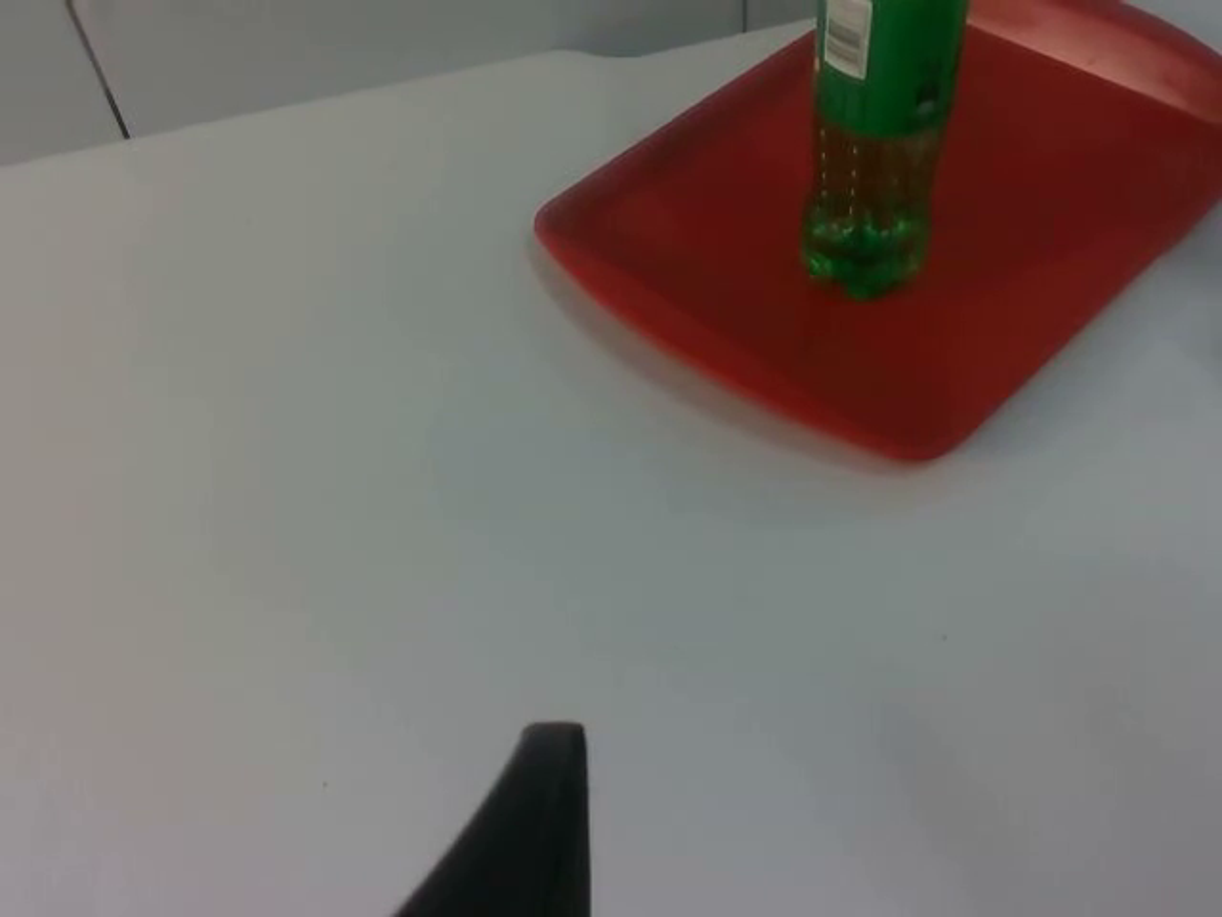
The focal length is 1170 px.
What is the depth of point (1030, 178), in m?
0.637
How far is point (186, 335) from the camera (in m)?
0.592
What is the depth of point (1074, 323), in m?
0.553
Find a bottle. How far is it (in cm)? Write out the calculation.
Pixel: (888, 52)
Edges: (817, 143), (939, 150)
Size in the image = sqrt((939 - 817)^2 + (150 - 143)^2) = 122 px
Real size: about 5.4 cm
Depth = focal length * real size / size in the image = 1170 * 5.4 / 122 = 51.8 cm
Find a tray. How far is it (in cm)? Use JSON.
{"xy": [1083, 142], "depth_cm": 65.6}
